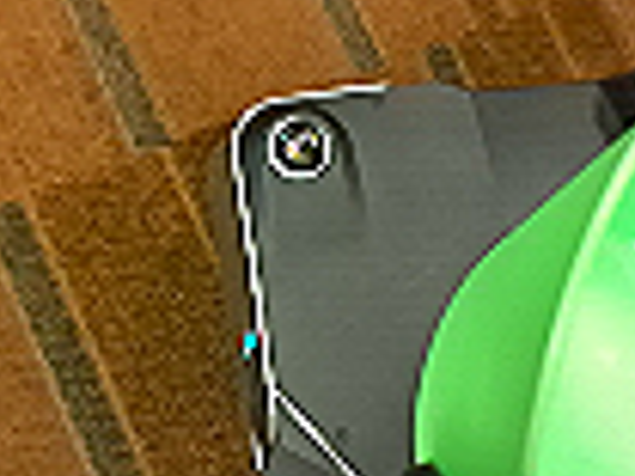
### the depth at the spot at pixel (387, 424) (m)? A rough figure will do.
It's about 0.44 m away.

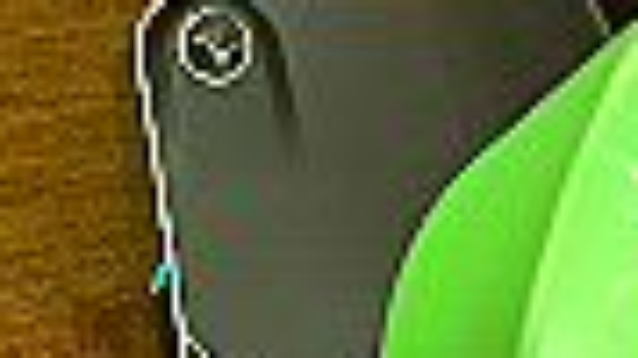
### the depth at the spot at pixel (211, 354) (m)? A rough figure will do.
It's about 0.41 m away.

